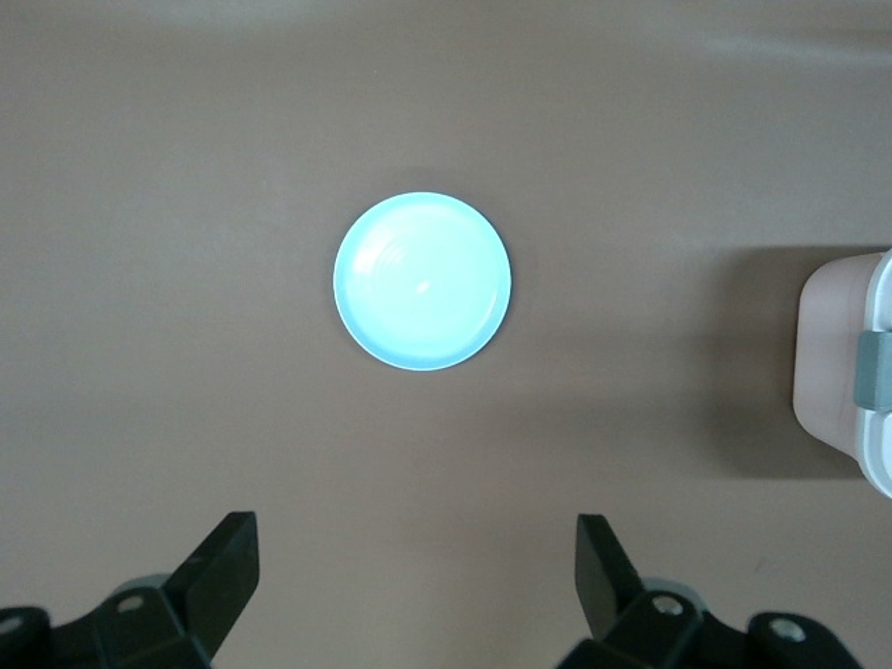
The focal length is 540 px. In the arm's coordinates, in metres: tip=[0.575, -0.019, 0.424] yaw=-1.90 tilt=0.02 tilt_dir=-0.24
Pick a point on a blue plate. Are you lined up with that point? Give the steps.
Blue plate: at (423, 271)
Where the gripper would land: (442, 371)
Offset right in the picture ≈ -0.018 m
Offset up in the picture ≈ 0.109 m
Picture right, in the arm's axes = (cos(yaw), sin(yaw)) = (cos(-1.90), sin(-1.90)) = (-0.323, -0.946)
Picture up, in the arm's axes = (-sin(yaw), cos(yaw)) = (0.946, -0.323)
Move = offset right · picture right + offset up · picture up = -0.018 · (-0.323, -0.946) + 0.109 · (0.946, -0.323) = (0.109, -0.018) m
Target = tip + move = (0.575, -0.019) + (0.109, -0.018) = (0.684, -0.037) m
Distance to move = √(0.109² + (-0.018)²) = 0.110 m
Lined up (within 0.02 m)? 0.110 ≥ 0.02, so no
